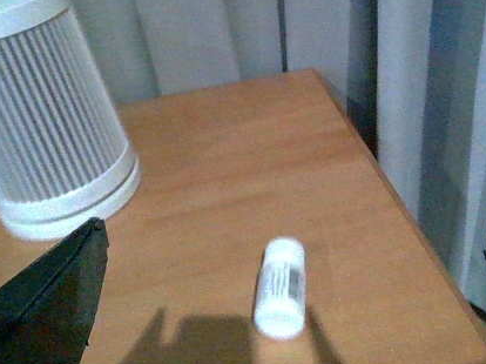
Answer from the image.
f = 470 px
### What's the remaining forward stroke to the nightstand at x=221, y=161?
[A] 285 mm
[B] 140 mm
[A] 285 mm

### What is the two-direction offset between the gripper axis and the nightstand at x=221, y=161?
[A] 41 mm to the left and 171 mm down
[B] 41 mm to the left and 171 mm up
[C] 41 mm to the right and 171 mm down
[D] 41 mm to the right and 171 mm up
[A] 41 mm to the left and 171 mm down

